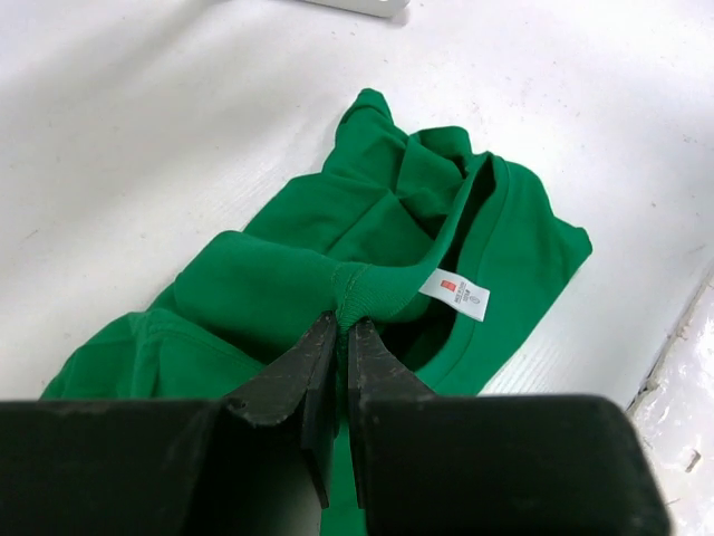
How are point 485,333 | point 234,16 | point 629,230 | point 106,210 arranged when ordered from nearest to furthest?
1. point 485,333
2. point 106,210
3. point 629,230
4. point 234,16

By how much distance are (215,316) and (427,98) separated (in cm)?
29.0

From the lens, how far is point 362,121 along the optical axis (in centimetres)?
34.4

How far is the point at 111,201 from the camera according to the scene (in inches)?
13.52

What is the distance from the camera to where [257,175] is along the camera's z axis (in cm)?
36.3

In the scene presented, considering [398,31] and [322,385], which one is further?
[398,31]

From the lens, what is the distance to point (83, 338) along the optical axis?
308mm

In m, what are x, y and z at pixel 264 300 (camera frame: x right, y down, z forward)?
(-0.049, 0.014, 0.224)

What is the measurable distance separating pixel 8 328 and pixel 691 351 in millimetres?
518

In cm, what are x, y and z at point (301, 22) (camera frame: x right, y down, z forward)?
(-5.7, -24.5, 42.2)

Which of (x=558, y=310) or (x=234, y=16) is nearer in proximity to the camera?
(x=558, y=310)

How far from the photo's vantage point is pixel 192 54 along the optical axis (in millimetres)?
397

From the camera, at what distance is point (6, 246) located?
0.324m

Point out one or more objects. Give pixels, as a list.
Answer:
- white neck label (455, 294)

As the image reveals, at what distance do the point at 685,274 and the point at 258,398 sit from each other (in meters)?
0.423

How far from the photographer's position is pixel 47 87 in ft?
1.218

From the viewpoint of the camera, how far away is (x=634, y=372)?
0.340 meters

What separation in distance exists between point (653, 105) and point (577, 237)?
0.711ft
